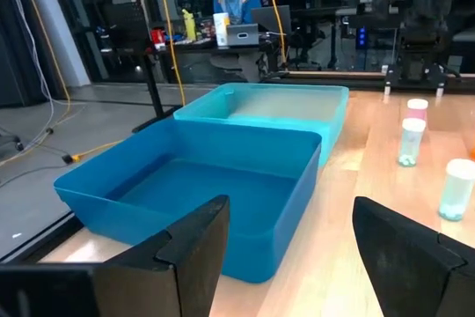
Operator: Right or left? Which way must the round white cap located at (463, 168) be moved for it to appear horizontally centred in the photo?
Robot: Left.
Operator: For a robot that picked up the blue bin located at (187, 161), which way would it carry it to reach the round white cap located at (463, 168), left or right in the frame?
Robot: Right.
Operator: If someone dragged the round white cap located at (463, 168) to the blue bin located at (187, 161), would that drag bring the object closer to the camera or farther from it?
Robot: Farther.
